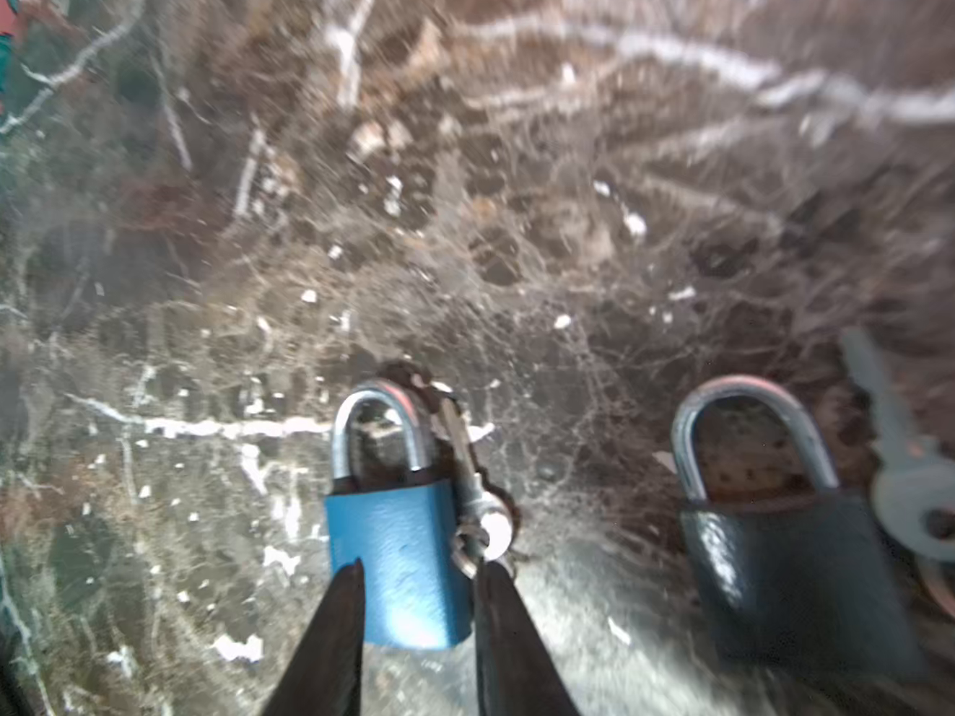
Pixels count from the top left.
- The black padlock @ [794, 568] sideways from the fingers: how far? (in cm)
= right: 7
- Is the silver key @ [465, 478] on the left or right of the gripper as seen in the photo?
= right
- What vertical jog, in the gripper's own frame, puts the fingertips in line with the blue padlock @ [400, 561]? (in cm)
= down: 3
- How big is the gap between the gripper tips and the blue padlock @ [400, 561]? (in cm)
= 4
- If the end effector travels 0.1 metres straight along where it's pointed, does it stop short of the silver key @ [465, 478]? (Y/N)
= N
